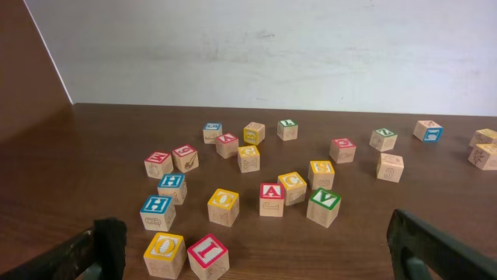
Of the yellow-faced cube seen at x=165, y=256 and the green-bordered cube seen at x=324, y=201, the camera is closer to the yellow-faced cube.
Looking through the camera, the red-faced cube seen at x=159, y=167 is about 38.1 centimetres away.
The green-bordered cube seen at x=324, y=201 is roughly 3.7 centimetres across.
For the red-faced cube seen at x=159, y=167, the width is 4.0 centimetres.
Straight-line distance, the yellow-faced cube seen at x=165, y=256 to the green-bordered cube seen at x=324, y=201: 18.7 centimetres.
